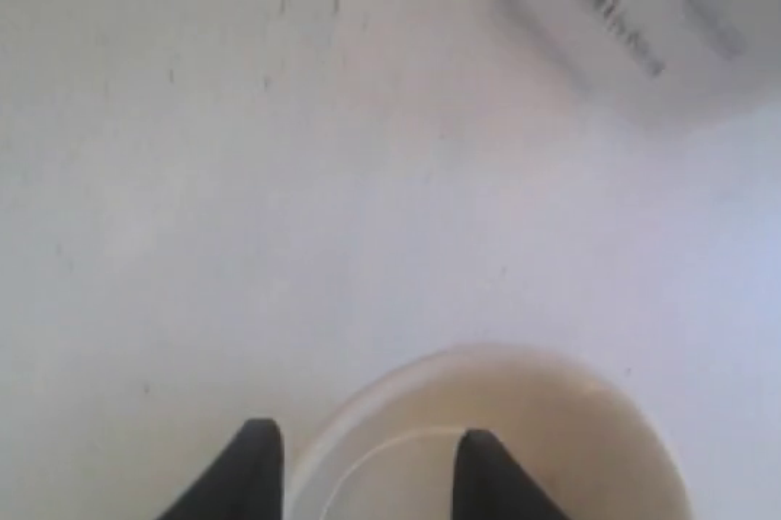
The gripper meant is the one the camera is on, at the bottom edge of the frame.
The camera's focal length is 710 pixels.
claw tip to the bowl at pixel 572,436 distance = 0.114 meters
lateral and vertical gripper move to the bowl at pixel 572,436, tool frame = 0.060 meters to the right, 0.037 meters down
